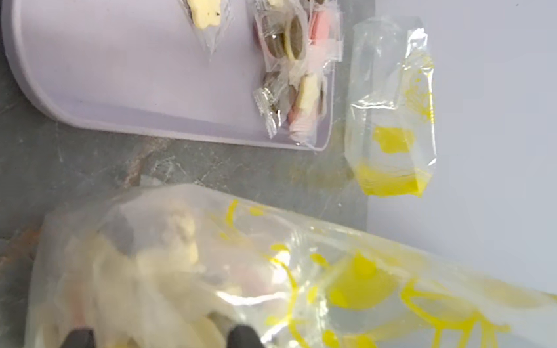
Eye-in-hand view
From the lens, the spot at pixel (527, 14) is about 751mm away.
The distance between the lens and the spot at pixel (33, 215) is 149mm.
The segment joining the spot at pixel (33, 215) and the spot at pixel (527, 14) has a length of 782mm.
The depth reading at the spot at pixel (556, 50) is 745mm.
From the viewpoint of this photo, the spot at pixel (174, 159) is 236mm away.
